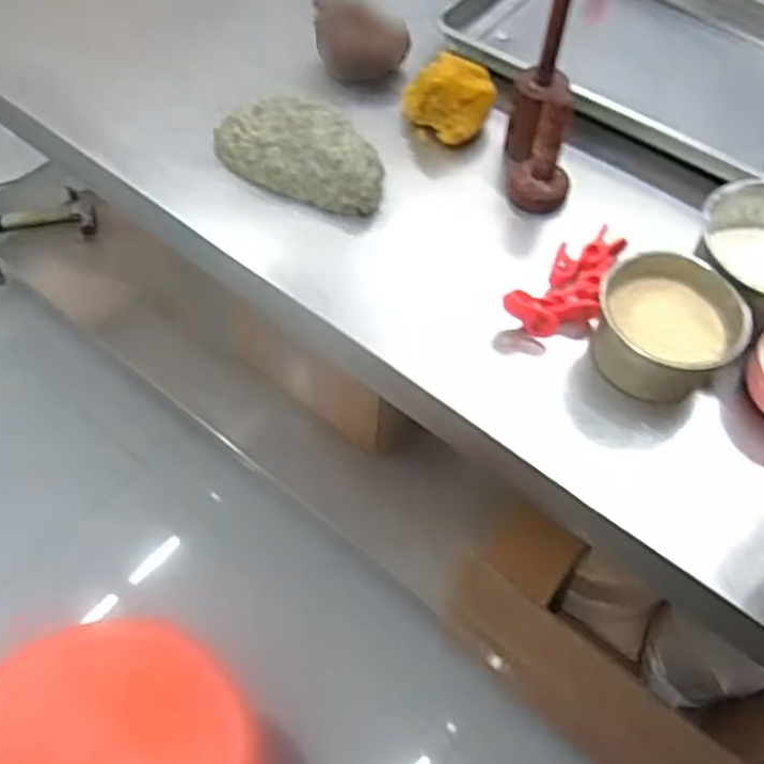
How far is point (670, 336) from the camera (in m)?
0.720
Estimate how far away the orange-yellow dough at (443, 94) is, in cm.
93.3
